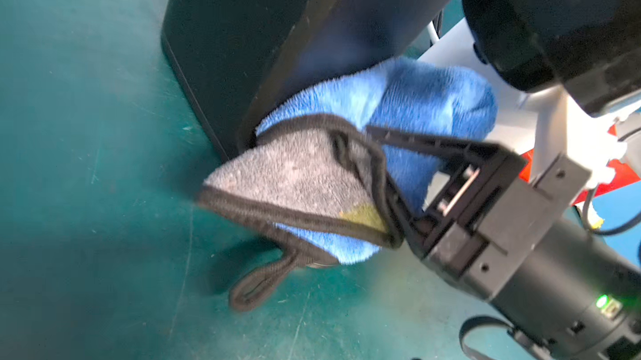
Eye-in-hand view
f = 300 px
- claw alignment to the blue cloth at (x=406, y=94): right: 2 inches, up: 2 inches
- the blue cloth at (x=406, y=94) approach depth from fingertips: 5 inches
